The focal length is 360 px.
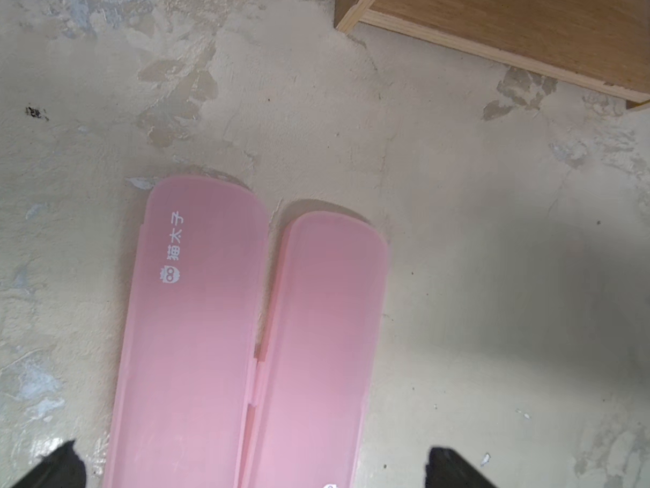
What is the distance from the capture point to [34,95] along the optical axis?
182mm

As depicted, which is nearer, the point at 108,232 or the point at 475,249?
the point at 108,232

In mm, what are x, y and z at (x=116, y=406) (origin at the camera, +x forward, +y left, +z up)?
(175, 113, -83)

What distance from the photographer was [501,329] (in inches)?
12.40

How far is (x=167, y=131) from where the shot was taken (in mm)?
214

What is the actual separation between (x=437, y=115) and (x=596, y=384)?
0.860 ft

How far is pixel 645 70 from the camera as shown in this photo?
379mm

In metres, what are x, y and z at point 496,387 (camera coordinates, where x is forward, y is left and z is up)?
(0.308, -0.131, -0.107)

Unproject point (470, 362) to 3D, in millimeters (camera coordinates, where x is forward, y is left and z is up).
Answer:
(298, -108, -86)

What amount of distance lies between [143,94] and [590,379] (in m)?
0.418

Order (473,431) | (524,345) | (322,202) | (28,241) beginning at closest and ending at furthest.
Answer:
1. (28,241)
2. (322,202)
3. (473,431)
4. (524,345)

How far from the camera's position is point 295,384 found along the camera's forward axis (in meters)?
0.219

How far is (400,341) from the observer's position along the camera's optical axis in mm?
273

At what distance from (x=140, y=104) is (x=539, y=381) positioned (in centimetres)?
36.3

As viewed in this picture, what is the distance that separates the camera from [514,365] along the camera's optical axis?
318 millimetres

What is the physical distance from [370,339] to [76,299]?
0.609ft

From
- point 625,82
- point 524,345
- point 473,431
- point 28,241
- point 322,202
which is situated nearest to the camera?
point 28,241

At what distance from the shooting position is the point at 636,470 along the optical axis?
373mm

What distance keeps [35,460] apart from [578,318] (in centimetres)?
41.9

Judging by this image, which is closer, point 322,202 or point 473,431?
point 322,202

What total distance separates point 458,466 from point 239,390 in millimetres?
142

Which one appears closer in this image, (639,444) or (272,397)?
(272,397)

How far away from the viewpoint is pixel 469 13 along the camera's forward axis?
29.5cm
